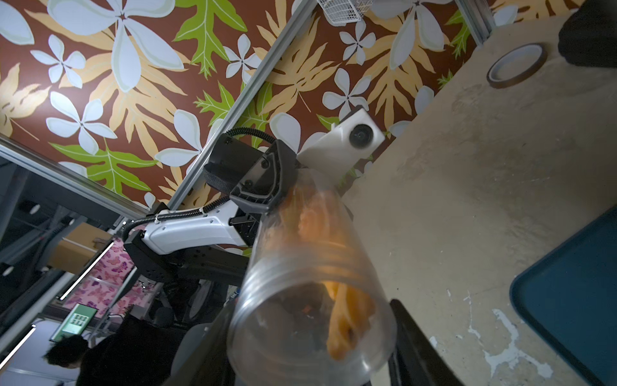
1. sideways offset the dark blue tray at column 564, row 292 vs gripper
Roughly 29.9 cm to the right for the dark blue tray at column 564, row 292.
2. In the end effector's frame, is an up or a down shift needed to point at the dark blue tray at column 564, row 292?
For pointing at the dark blue tray at column 564, row 292, the required vertical shift in the end effector's frame is down.
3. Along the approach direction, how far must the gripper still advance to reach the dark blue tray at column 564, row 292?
11.7 cm from the fingertips.
